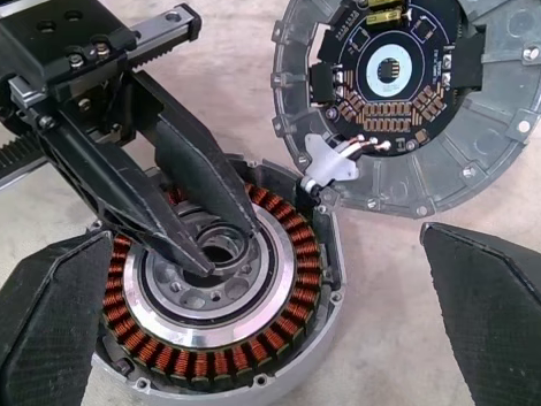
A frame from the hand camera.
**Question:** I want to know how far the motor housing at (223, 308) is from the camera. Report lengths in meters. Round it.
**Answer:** Estimated at 0.15 m.

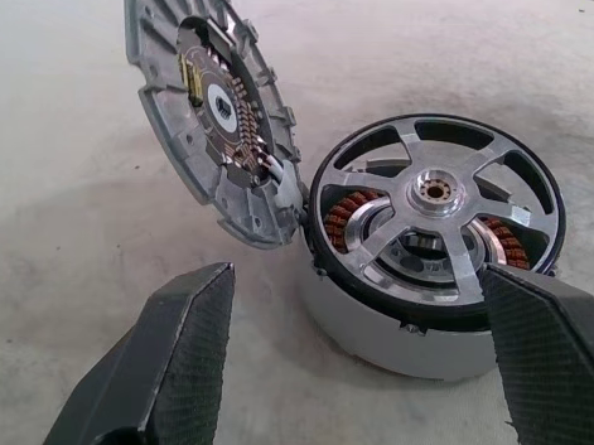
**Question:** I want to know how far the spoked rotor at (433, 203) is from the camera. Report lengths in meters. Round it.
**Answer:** Estimated at 0.15 m.

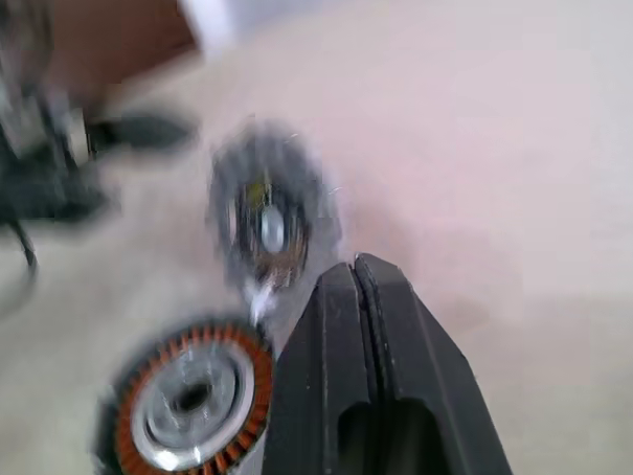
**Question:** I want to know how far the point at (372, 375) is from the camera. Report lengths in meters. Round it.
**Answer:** Estimated at 0.06 m.

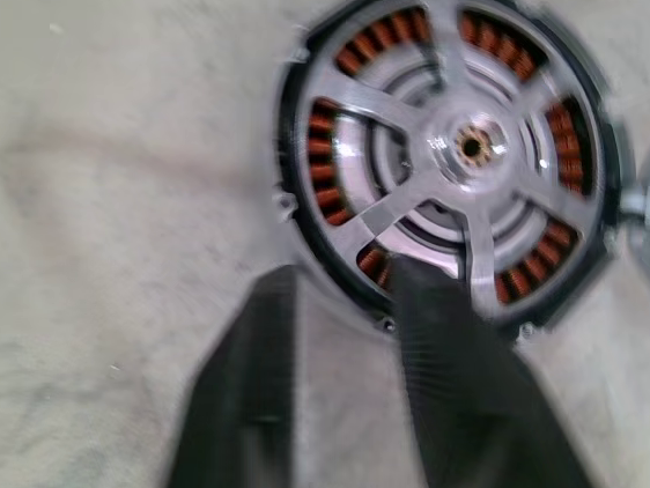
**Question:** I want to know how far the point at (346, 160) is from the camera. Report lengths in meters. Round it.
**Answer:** Estimated at 0.11 m.

